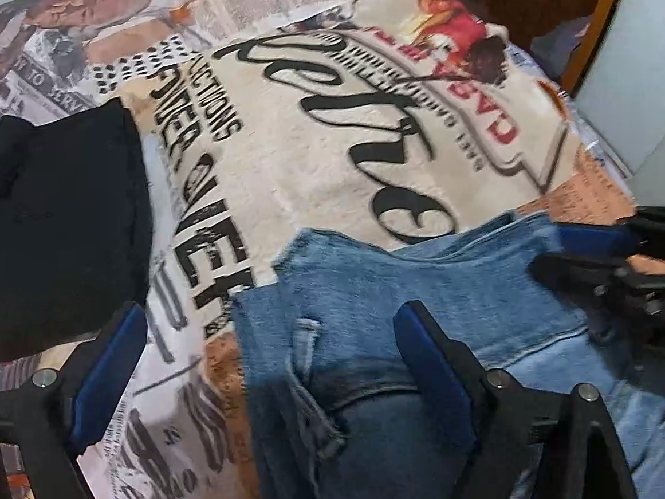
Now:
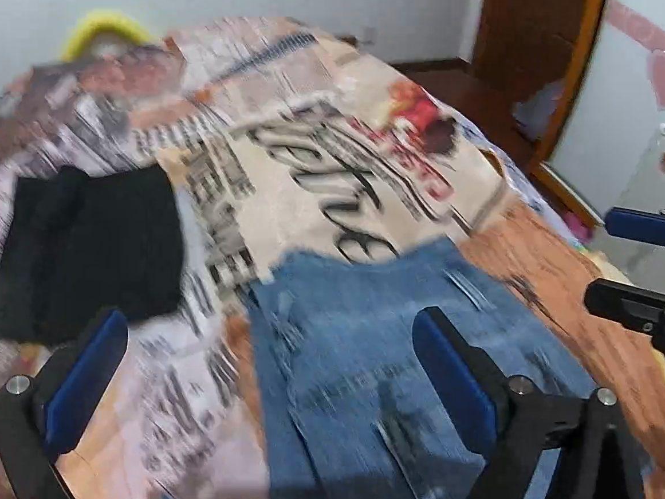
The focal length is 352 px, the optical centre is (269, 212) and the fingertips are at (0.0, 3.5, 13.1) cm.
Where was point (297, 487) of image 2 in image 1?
out of view
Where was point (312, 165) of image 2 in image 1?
[329, 88]
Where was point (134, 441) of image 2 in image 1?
[103, 496]
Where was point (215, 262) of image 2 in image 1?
[185, 242]
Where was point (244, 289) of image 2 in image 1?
[229, 292]
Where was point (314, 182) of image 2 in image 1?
[334, 113]
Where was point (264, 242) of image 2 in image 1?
[260, 210]
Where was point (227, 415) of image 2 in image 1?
[215, 482]
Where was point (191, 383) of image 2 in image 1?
[163, 429]
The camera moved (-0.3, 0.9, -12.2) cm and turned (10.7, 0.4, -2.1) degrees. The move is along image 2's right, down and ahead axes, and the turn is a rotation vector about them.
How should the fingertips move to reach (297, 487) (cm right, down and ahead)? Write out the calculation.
In image 1: out of view, so can't triangulate
Depth by eye ≈ 15.0 cm
Right of the camera ≈ 1.5 cm
Down from the camera ≈ 15.1 cm
Offset = (right, down, depth) − fingertips = (1.5, 15.1, 15.0) − (0.0, 3.5, 13.1) = (1.5, 11.6, 1.9) cm
Between the fingers? no
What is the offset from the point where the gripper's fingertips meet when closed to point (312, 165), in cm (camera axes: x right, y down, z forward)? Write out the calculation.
In image 1: (329, 88)
Lens distortion: too large to triangulate
Depth by eye ≈ 37.9 cm
Right of the camera ≈ 4.7 cm
Down from the camera ≈ -5.2 cm
Offset = (right, down, depth) − fingertips = (4.7, -5.2, 37.9) − (0.0, 3.5, 13.1) = (4.7, -8.7, 24.8) cm
Between the fingers? no
